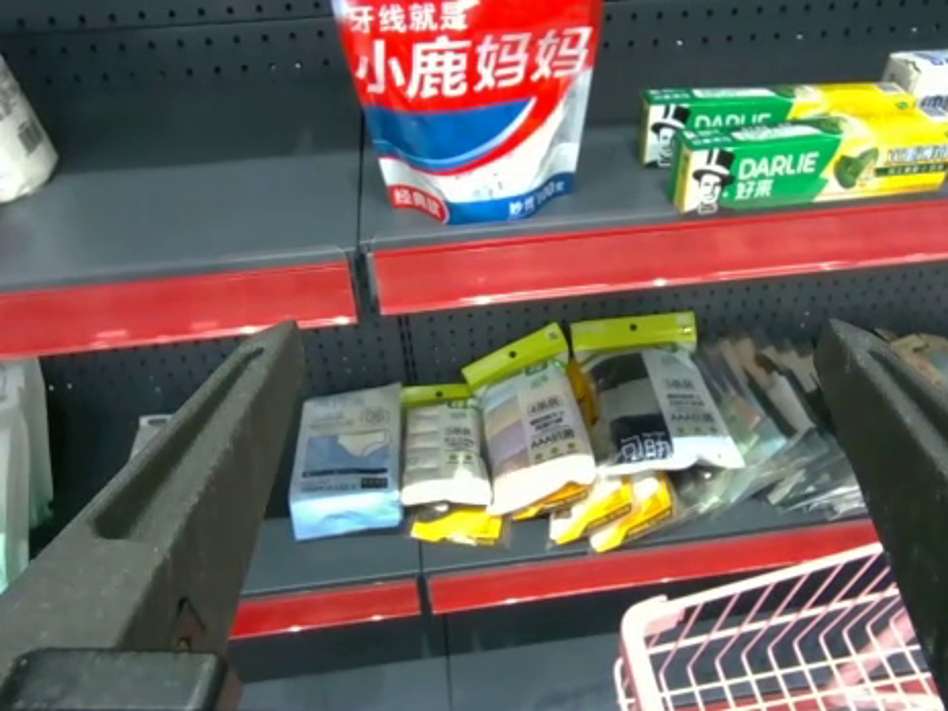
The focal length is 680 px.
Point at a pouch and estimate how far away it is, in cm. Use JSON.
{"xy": [464, 101], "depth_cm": 37.3}
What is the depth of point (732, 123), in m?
0.460
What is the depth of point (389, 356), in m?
0.861
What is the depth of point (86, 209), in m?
0.457
